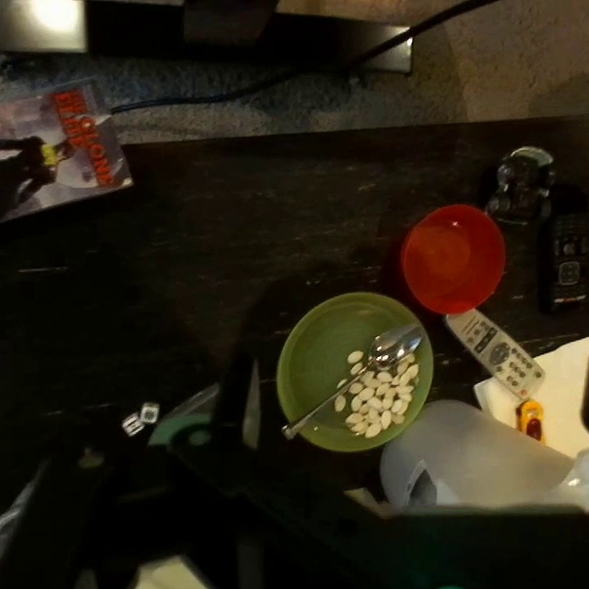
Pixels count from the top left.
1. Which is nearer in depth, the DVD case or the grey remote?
DVD case
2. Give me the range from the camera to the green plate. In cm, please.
68
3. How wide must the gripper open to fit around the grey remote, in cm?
5
